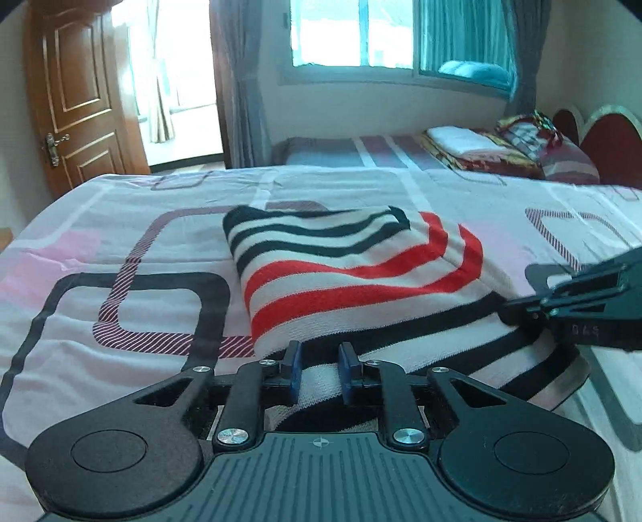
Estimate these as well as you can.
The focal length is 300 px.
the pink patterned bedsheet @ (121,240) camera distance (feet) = 1.1
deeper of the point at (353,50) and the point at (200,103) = point at (200,103)
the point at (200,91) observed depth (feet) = 8.8
